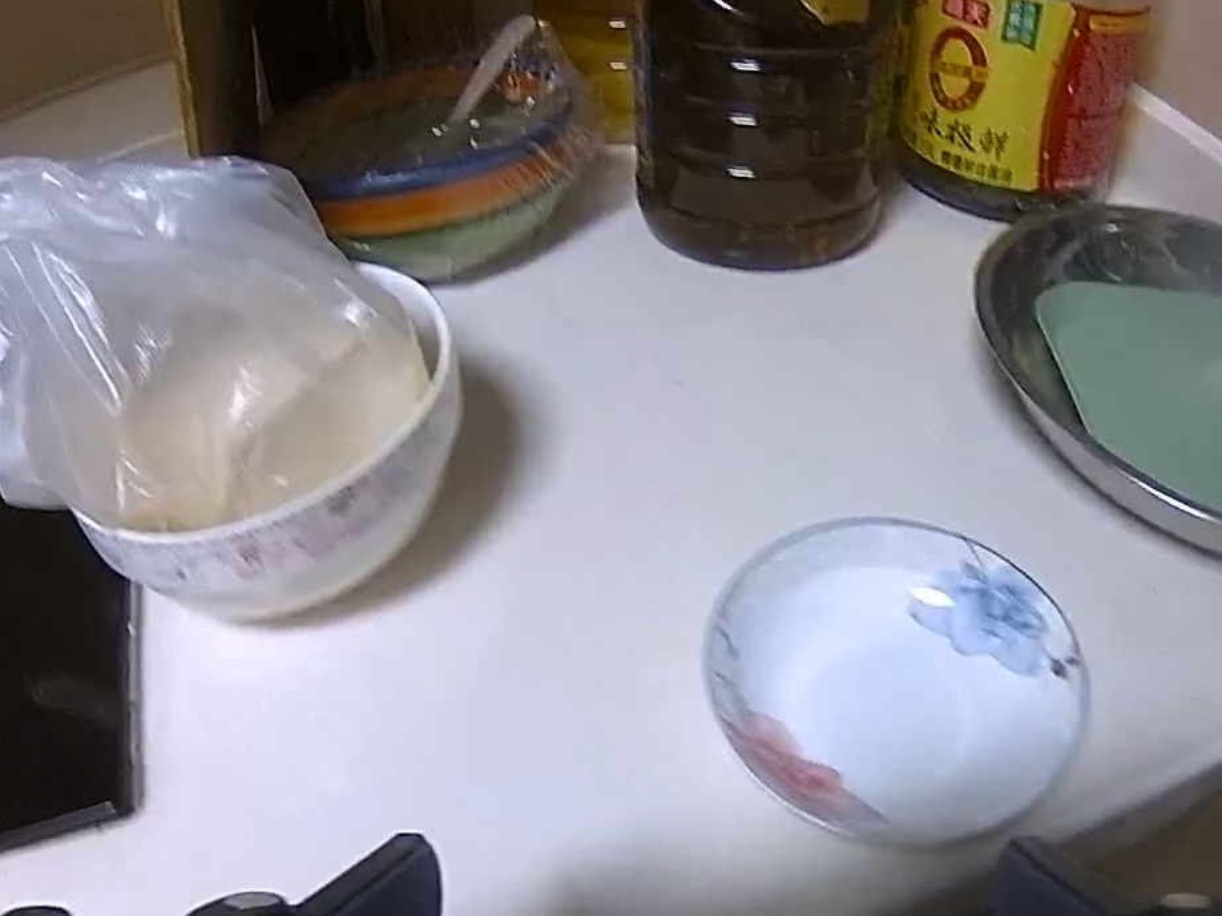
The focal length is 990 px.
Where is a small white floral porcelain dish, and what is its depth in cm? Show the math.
Position in the image: (894, 686)
Edge pixels: (721, 589), (1066, 775)
Size in pixels = sqrt((1066 - 721)**2 + (775 - 589)**2) = 392 px
True size ~ 10.6 cm
Distance from the camera = focal length * true size / size in pixels = 990 * 10.6 / 392 = 26.8 cm
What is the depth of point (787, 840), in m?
0.25
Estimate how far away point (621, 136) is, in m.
0.48
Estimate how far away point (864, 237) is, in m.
0.42
